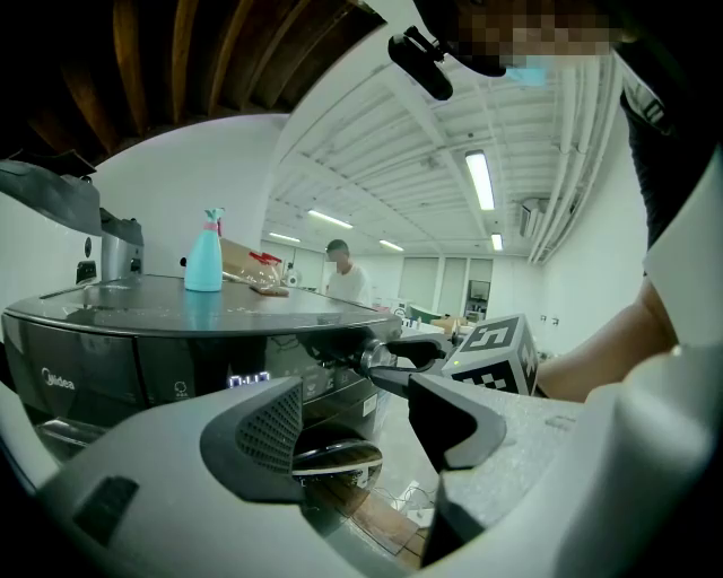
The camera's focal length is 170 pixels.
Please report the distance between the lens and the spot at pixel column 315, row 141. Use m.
1.83
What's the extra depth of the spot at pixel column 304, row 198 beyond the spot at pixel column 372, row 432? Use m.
3.40
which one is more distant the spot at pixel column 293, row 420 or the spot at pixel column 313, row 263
spot at pixel column 313, row 263
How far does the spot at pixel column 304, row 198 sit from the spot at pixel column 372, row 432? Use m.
4.46
